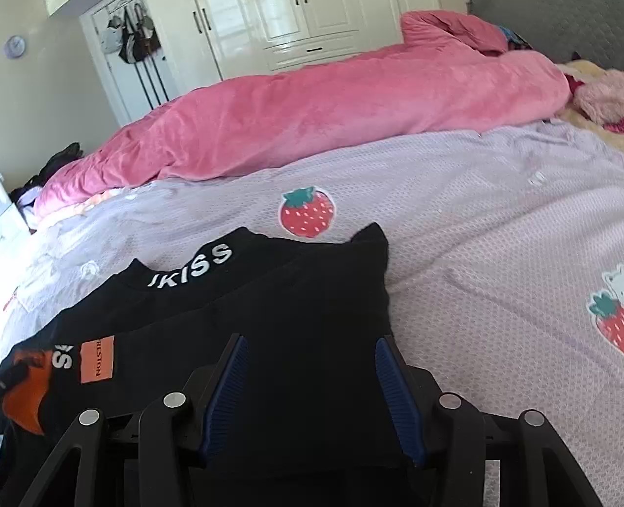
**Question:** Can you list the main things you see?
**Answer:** Black garment, bed, pink blanket, white cabinets, hanging bags, gripper jaws

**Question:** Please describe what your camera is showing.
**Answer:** My gripper is over a black garment with white lettering laid on a pale, strawberry-patterned bed cover, with a bunched pink blanket and white cabinets behind it.

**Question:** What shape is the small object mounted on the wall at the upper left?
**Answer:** Round

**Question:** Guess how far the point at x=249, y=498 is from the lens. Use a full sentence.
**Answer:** The point at x=249, y=498 lies at roughly 4.6 inches from the camera.

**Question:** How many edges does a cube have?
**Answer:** 12 edges

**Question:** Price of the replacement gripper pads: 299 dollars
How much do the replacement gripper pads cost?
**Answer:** 299 dollars

